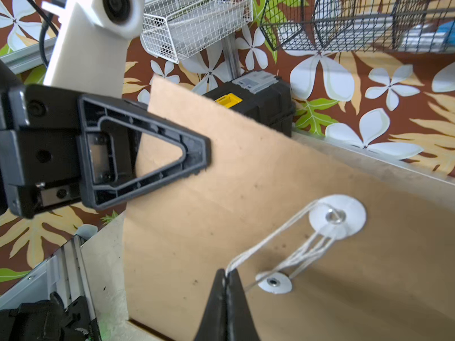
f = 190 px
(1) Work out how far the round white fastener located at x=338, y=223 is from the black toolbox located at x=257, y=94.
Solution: 0.465 m
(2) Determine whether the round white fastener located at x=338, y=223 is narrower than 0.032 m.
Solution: Yep
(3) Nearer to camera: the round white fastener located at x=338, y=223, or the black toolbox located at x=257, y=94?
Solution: The round white fastener
